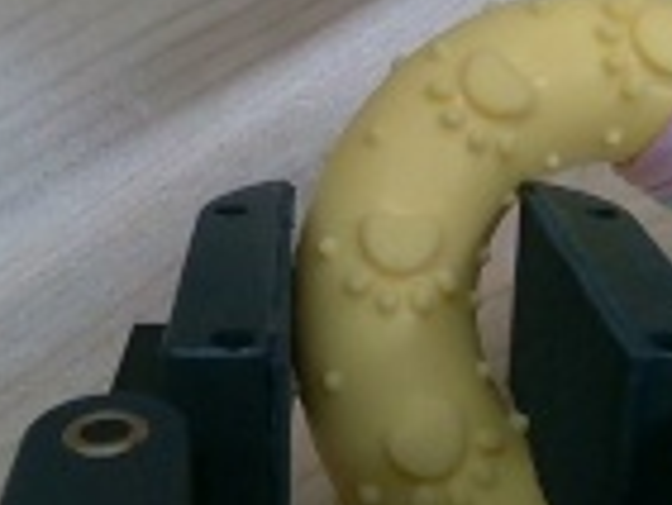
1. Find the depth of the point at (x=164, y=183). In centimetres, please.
16.0 centimetres.
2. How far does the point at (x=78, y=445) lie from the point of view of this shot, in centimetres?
7.1 centimetres.
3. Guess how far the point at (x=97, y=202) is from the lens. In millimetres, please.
158 millimetres.
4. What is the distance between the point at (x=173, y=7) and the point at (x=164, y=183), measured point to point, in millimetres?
30 millimetres.
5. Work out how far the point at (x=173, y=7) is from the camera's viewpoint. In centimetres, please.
16.6 centimetres.
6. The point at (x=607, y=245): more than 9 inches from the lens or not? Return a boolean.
False
